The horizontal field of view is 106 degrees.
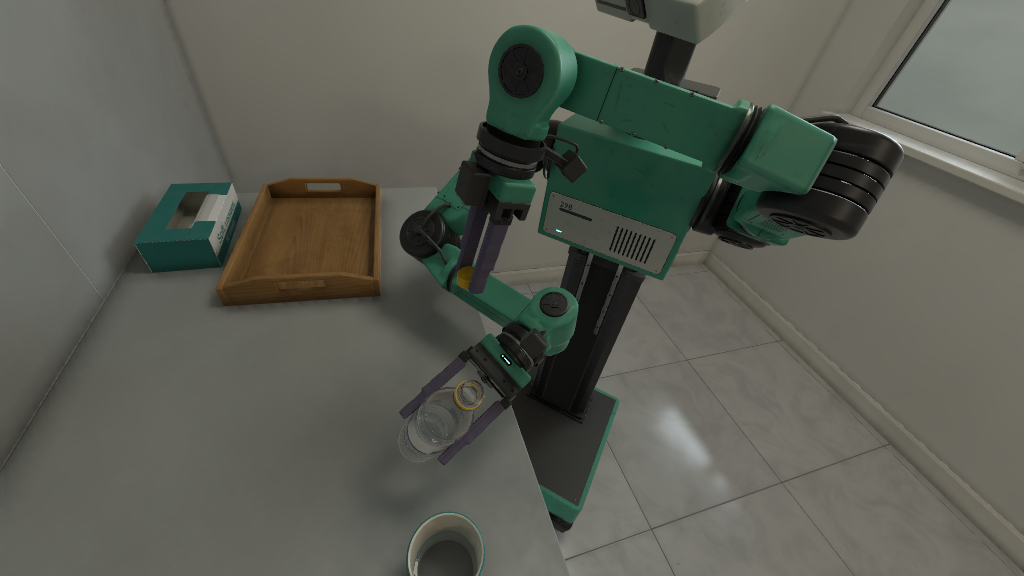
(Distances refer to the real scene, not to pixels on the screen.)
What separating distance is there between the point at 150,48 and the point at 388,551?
127.5 cm

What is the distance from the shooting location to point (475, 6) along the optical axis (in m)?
1.29

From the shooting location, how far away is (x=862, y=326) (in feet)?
5.80

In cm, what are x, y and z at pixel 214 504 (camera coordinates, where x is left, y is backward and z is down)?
(37.4, -49.2, 27.2)

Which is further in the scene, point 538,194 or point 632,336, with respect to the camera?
point 632,336

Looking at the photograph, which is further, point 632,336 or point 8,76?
point 632,336

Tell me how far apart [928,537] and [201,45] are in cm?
292.7

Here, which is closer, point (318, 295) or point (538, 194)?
point (318, 295)

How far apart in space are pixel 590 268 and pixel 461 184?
62.5 cm

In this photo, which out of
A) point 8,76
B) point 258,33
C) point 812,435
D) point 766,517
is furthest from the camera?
point 812,435

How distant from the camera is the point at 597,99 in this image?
0.38m

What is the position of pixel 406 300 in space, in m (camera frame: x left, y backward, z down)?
(0.216, -0.802, 0.026)

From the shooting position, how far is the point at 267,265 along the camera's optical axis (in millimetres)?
816

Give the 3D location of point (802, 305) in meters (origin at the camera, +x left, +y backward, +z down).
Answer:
(-1.494, -2.013, 0.090)

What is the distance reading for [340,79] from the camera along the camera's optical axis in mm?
1306

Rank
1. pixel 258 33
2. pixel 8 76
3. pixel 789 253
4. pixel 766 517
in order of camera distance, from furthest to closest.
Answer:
pixel 789 253 → pixel 766 517 → pixel 258 33 → pixel 8 76

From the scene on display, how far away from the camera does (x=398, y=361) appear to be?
688 millimetres

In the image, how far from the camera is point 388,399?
630 millimetres

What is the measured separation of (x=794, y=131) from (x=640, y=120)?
127 mm

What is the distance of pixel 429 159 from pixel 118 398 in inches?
48.69

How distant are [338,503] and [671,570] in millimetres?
1208

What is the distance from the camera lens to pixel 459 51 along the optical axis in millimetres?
1358

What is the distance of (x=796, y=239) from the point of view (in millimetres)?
2004
